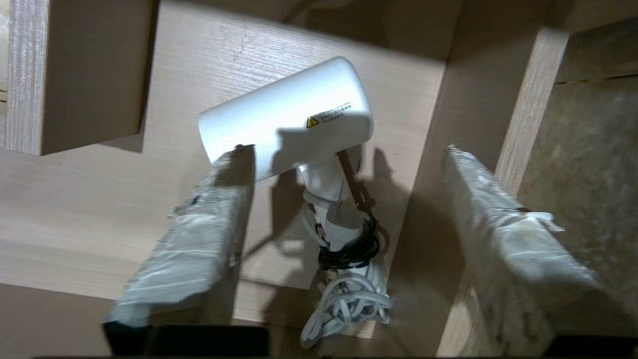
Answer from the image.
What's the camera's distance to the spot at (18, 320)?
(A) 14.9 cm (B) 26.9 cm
(B)
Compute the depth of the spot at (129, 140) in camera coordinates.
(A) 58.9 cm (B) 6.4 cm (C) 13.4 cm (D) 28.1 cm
(D)
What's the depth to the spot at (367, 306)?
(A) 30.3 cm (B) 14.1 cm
(A)
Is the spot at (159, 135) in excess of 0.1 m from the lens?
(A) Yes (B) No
(A)
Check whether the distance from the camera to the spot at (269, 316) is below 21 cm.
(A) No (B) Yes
(A)
